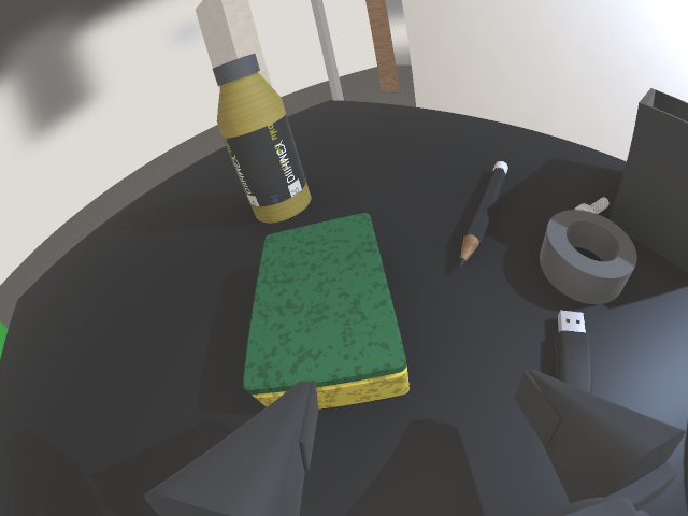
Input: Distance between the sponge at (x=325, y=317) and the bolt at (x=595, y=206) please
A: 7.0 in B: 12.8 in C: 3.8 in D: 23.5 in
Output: A
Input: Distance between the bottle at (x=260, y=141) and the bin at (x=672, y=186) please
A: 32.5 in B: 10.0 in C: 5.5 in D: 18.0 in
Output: B
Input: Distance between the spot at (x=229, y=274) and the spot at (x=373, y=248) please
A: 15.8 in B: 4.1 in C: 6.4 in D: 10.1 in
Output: B
